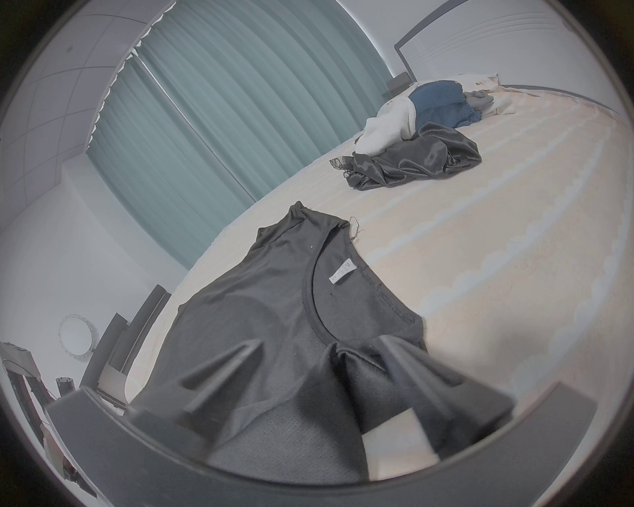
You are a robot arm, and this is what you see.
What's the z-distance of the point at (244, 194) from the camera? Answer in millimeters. 1591 mm
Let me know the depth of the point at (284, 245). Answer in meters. 0.311 m
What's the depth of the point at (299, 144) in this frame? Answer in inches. 52.5 in
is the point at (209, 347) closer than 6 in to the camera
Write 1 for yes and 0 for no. 0
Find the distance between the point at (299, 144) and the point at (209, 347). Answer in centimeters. 155.8 cm
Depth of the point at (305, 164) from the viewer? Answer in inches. 56.5 in
